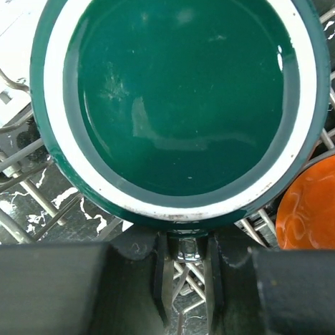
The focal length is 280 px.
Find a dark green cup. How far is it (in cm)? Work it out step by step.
Pixel: (179, 99)
Endpoints: (33, 111), (326, 111)
Size in the image = 326 - 33 = 293 px
Actual size ≈ 7.9 cm
Depth = focal length × actual size / size in the image = 280 × 7.9 / 293 = 7.5 cm
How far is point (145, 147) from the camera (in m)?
0.09
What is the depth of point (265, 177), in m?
0.08
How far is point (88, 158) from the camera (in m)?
0.08
